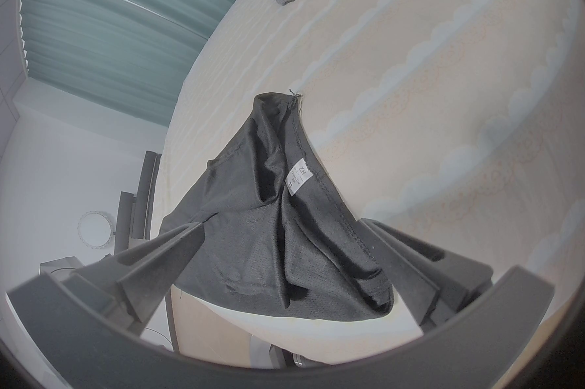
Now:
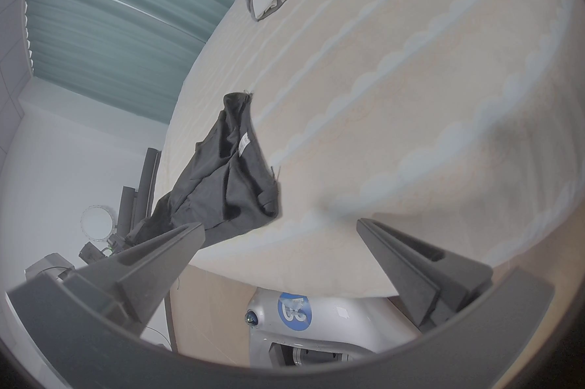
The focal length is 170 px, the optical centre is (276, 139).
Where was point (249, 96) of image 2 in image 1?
[296, 99]
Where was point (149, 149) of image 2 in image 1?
[147, 152]
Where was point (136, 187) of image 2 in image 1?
[134, 192]
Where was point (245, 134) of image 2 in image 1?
[301, 162]
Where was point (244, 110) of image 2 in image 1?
[290, 119]
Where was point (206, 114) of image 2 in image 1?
[216, 120]
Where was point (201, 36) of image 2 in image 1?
[204, 33]
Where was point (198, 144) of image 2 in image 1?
[211, 163]
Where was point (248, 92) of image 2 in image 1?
[293, 93]
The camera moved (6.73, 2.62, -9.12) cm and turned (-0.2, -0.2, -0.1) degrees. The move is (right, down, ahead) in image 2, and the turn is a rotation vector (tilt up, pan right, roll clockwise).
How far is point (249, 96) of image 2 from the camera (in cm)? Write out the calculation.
In image 1: (296, 99)
Lens distortion: small
Without the rotation = (296, 99) rotated by (0.2, 0.2, 0.1) degrees = (297, 98)
Shift in x = 297 − 249 = 48 px
Pixels from centre = 297 − 276 = 21 px
Depth = (focal length × move right − pixels from centre × move ahead) ÷ shift = (170 × 6.73 − 21 × (-9.12)) ÷ 48 = (1144.1 − (-191.52)) ÷ 48 = 1335.62 ÷ 48 = 27.8 cm
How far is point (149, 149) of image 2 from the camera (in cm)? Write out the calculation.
In image 1: (147, 152)
Lens distortion: too large to triangulate
Depth by eye ≈ 217.3 cm
